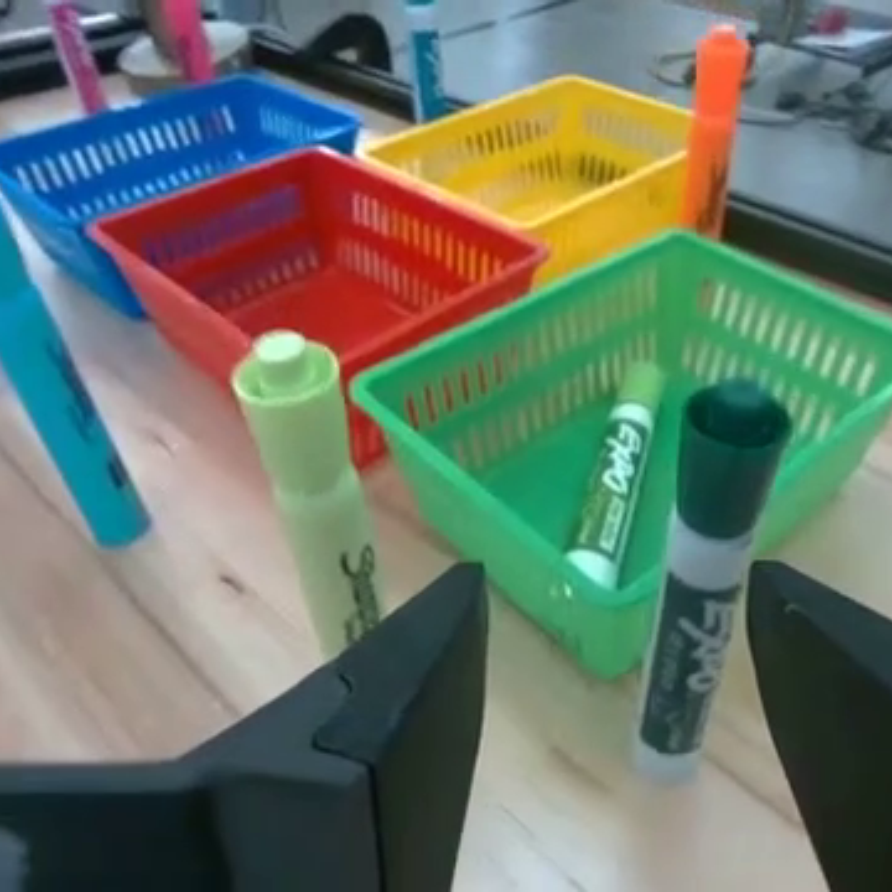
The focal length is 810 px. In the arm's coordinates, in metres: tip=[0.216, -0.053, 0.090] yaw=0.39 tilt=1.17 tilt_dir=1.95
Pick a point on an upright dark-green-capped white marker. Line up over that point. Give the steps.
Upright dark-green-capped white marker: pixel (709, 576)
Where the gripper would land: (572, 884)
Offset right in the image ≈ 0.022 m
Offset up in the image ≈ 0.027 m
Image right, in the arm's axes = (cos(yaw), sin(yaw)) = (cos(0.39), sin(0.39)) = (0.925, 0.380)
Image up, in the arm's axes = (-sin(yaw), cos(yaw)) = (-0.380, 0.925)
Move = offset right × image right + offset up × image up = 0.022 × (0.925, 0.380) + 0.027 × (-0.380, 0.925) = (0.010, 0.033) m
Goal = tip + move = (0.216, -0.053) + (0.010, 0.033) = (0.226, -0.020) m
Length of the move = √(0.010² + 0.033²) = 0.034 m
Lined up before the move (within 0.02 m)? 0.034 ≥ 0.02, so no
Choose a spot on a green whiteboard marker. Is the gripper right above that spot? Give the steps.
Green whiteboard marker: pixel (610, 504)
Where the gripper would land: (572, 884)
Offset right in the image ≈ 0.014 m
Offset up in the image ≈ 0.107 m
Image right, in the arm's axes = (cos(yaw), sin(yaw)) = (cos(0.39), sin(0.39)) = (0.925, 0.380)
Image up, in the arm's axes = (-sin(yaw), cos(yaw)) = (-0.380, 0.925)
Move = offset right × image right + offset up × image up = 0.014 × (0.925, 0.380) + 0.107 × (-0.380, 0.925) = (-0.028, 0.104) m
Goal = tip + move = (0.216, -0.053) + (-0.028, 0.104) = (0.188, 0.051) m
Length of the move = √((-0.028)² + 0.104²) = 0.108 m
Lined up (within 0.02 m)? 0.108 ≥ 0.02, so no
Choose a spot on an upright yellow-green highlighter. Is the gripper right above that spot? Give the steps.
Upright yellow-green highlighter: pixel (318, 524)
Where the gripper would land: (572, 884)
Offset right in the image ≈ -0.054 m
Offset up in the image ≈ 0.037 m
Image right, in the arm's axes = (cos(yaw), sin(yaw)) = (cos(0.39), sin(0.39)) = (0.925, 0.380)
Image up, in the arm's axes = (-sin(yaw), cos(yaw)) = (-0.380, 0.925)
Move = offset right × image right + offset up × image up = -0.054 × (0.925, 0.380) + 0.037 × (-0.380, 0.925) = (-0.064, 0.014) m
Goal = tip + move = (0.216, -0.053) + (-0.064, 0.014) = (0.152, -0.039) m
Length of the move = √((-0.064)² + 0.014²) = 0.066 m
Lined up (within 0.02 m)? 0.066 ≥ 0.02, so no
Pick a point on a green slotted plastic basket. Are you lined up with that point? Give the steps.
Green slotted plastic basket: pixel (826, 377)
Where the gripper would land: (572, 884)
Offset right in the image ≈ 0.091 m
Offset up in the image ≈ 0.155 m
Image right, in the arm's axes = (cos(yaw), sin(yaw)) = (cos(0.39), sin(0.39)) = (0.925, 0.380)
Image up, in the arm's axes = (-sin(yaw), cos(yaw)) = (-0.380, 0.925)
Move = offset right × image right + offset up × image up = 0.091 × (0.925, 0.380) + 0.155 × (-0.380, 0.925) = (0.025, 0.178) m
Goal = tip + move = (0.216, -0.053) + (0.025, 0.178) = (0.241, 0.125) m
Length of the move = √(0.025² + 0.178²) = 0.180 m
Lined up (within 0.02 m)? 0.180 ≥ 0.02, so no
